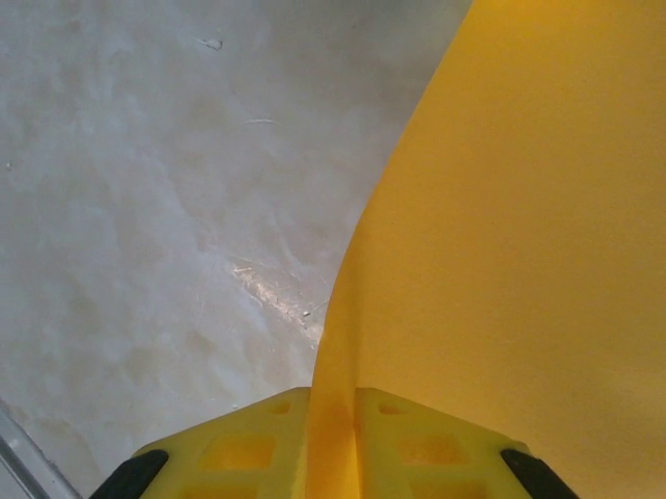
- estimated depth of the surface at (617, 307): 10 cm
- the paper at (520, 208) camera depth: 10 cm
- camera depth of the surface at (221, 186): 14 cm
